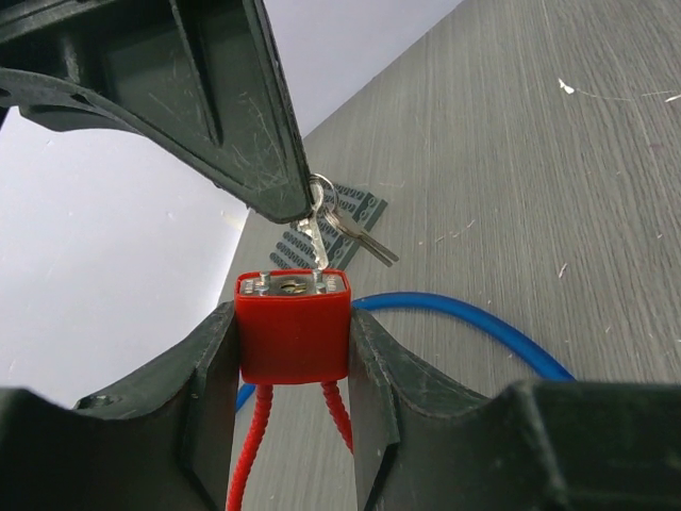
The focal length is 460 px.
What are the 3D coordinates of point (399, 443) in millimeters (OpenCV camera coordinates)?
(8, 27, 66)

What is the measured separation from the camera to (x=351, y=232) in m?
0.161

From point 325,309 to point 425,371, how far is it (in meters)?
0.044

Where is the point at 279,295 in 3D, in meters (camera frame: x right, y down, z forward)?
(-0.017, 0.011, 0.128)

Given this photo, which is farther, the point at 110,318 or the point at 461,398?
the point at 110,318

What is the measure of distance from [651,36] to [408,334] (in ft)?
0.883

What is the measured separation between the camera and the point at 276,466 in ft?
1.319

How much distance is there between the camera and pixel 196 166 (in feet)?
0.472

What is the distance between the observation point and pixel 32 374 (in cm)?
53.9

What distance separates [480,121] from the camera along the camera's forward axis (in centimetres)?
43.6

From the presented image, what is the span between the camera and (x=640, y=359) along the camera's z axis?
0.234m

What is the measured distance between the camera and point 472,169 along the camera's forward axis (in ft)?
1.339

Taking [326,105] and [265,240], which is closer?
[265,240]

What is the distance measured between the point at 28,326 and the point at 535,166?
601 mm

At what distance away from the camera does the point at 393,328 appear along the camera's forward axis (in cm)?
38.1

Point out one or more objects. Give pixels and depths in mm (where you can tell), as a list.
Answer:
- red padlock [293, 342]: 131 mm
- key [316, 247]

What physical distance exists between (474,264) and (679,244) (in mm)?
127

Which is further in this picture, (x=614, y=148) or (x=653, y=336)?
(x=614, y=148)
